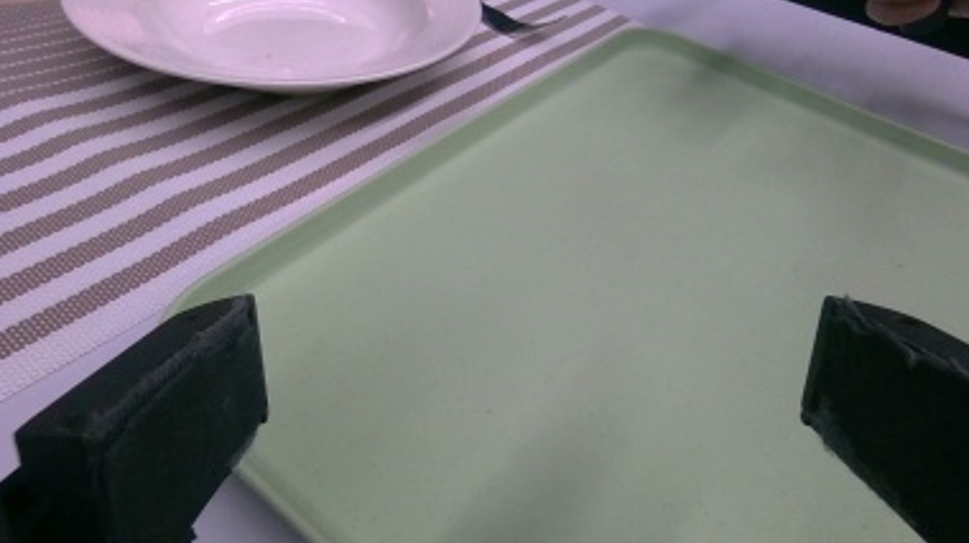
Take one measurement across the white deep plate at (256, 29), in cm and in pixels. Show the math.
True size ~ 18.4 cm
Opposite edges: (80, 31), (473, 31)
Size in pixels = 473 - 80 = 393 px
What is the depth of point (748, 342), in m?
0.210
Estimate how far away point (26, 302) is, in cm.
18.7
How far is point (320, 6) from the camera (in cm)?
35.7
